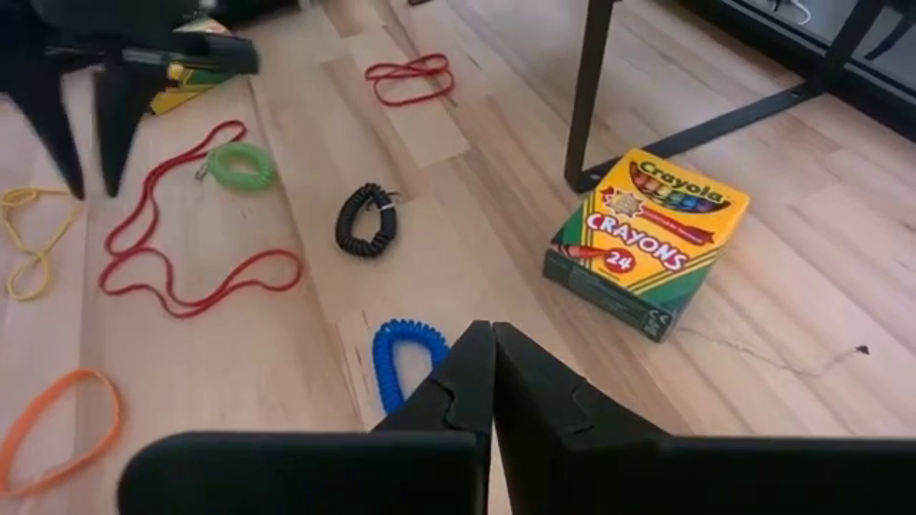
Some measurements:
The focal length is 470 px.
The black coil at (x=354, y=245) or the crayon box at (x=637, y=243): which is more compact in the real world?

The black coil

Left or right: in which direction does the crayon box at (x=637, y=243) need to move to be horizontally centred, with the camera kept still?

Left

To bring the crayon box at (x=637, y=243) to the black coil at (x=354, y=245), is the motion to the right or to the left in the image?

Left

